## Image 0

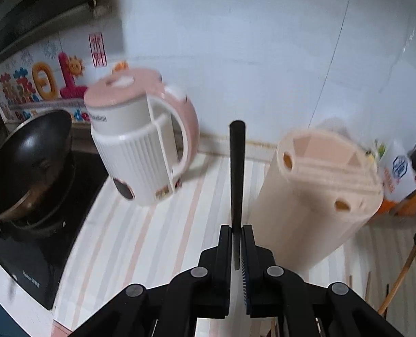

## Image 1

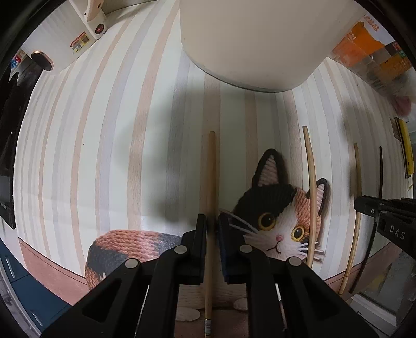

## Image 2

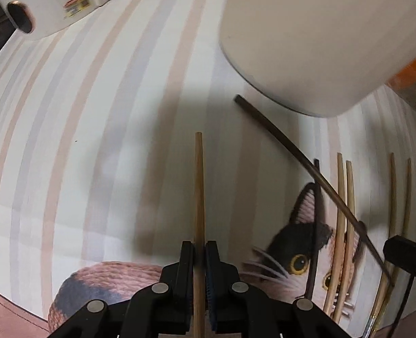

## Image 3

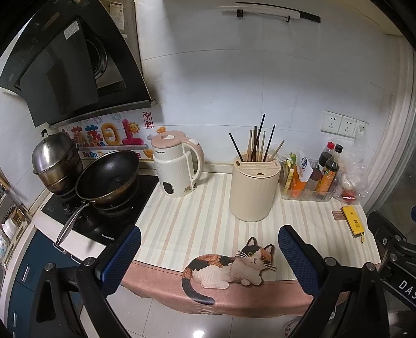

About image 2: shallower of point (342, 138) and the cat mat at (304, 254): The cat mat at (304, 254)
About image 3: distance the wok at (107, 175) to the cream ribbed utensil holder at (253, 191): 25.7 inches
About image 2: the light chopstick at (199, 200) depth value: 5.2 inches
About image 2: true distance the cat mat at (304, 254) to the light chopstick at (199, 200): 3.7 inches
